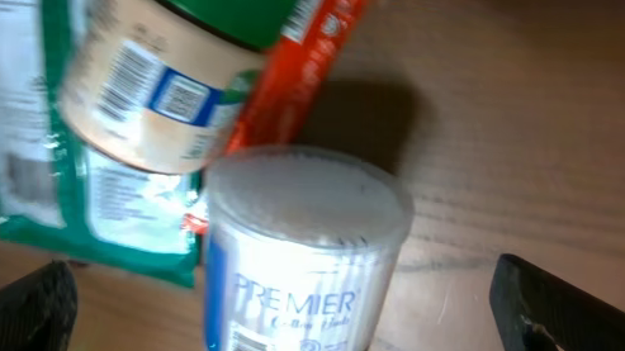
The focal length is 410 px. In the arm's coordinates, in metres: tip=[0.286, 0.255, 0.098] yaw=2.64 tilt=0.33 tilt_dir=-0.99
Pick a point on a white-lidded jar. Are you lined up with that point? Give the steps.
White-lidded jar: at (312, 210)
Where the gripper would land: (322, 201)
Gap right in the image ≈ -0.003 m
Gap up in the image ≈ -0.003 m
Image right, in the arm's axes = (cos(yaw), sin(yaw)) = (cos(2.64), sin(2.64)) = (-0.877, 0.481)
Image up, in the arm's axes = (-sin(yaw), cos(yaw)) = (-0.481, -0.877)
Move = gap right × image right + gap up × image up = -0.003 × (-0.877, 0.481) + (-0.003) × (-0.481, -0.877) = (0.004, 0.001) m
Target = tip + move = (0.286, 0.255) + (0.004, 0.001) = (0.290, 0.256) m
Length of the move = √(0.004² + 0.001²) = 0.004 m
Lined up (within 0.02 m)? 0.004 < 0.02, so yes
